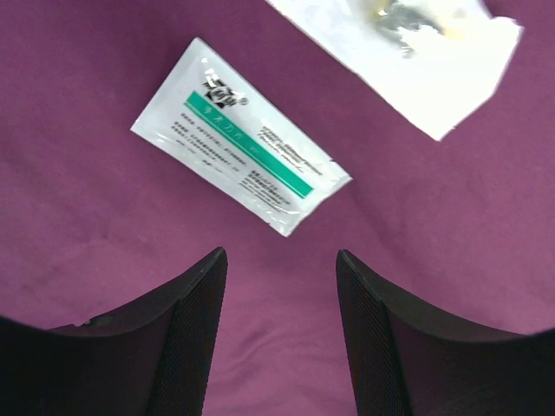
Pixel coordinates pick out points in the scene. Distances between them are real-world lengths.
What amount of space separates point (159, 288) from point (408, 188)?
5.32 inches

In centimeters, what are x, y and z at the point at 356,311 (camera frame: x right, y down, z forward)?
(2.4, 3.2, 10.8)

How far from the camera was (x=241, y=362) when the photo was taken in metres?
0.247

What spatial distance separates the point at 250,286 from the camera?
0.680 ft

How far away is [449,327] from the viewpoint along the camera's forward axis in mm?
67

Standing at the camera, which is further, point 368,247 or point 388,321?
point 368,247

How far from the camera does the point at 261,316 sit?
0.731 feet

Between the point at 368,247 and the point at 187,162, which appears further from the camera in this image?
the point at 368,247

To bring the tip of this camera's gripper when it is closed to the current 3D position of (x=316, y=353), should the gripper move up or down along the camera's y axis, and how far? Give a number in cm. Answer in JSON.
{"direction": "down", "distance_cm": 8.4}

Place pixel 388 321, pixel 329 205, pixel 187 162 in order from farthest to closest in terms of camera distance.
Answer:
pixel 329 205, pixel 187 162, pixel 388 321

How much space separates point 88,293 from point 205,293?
0.132 metres

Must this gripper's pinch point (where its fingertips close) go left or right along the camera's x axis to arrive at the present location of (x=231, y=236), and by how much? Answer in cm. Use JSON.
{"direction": "left", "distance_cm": 2.7}

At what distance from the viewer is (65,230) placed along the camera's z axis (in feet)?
0.584

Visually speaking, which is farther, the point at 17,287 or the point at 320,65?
the point at 17,287

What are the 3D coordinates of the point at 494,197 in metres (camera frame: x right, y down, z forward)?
(0.118, -0.007, 0.187)

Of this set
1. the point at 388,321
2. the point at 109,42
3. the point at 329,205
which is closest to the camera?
the point at 388,321

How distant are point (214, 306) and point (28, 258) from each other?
0.132m

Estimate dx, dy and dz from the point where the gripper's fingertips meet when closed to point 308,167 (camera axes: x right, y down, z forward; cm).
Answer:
(1.3, -4.1, 1.8)

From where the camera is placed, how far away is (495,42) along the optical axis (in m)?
0.142

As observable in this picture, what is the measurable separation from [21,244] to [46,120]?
2.96 inches

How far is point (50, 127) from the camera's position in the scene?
0.151 meters

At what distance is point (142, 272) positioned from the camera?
0.196 m

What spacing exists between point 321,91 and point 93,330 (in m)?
0.127

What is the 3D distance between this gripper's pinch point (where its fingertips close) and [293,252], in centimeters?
4.7

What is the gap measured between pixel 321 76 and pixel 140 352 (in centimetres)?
12.8

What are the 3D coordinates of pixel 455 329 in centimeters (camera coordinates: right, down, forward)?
(3.3, 2.3, 6.5)

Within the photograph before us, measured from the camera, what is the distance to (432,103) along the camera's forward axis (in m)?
0.156
